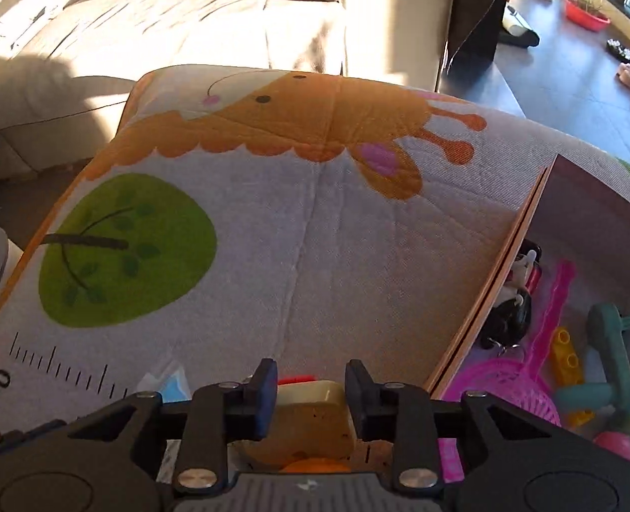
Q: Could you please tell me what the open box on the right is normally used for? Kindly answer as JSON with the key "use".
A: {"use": "holding and storing items"}
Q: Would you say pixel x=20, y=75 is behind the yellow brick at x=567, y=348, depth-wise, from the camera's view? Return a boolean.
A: True
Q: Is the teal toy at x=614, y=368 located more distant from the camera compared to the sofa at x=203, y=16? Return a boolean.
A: False
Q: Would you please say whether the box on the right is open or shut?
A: Open
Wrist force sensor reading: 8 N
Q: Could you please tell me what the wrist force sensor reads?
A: 8 N
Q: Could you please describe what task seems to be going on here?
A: The gripper seems to be picking up an object from the mat, perhaps to put it away with the toys.
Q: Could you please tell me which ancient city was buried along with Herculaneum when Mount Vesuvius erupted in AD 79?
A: Pompeii
